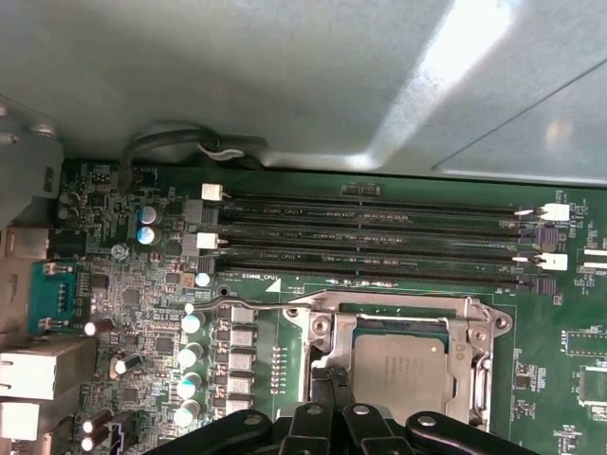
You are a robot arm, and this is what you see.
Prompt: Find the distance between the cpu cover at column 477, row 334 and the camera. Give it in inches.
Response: 6.4 in

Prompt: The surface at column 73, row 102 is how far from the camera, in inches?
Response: 4.3 in

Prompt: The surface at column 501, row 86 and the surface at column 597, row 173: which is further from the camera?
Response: The surface at column 597, row 173

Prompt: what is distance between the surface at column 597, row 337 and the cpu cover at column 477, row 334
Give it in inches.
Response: 2.3 in

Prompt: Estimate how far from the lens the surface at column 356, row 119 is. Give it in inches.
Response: 4.6 in

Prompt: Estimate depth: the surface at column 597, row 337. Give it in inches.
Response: 6.6 in

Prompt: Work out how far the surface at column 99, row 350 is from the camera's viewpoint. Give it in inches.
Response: 6.8 in

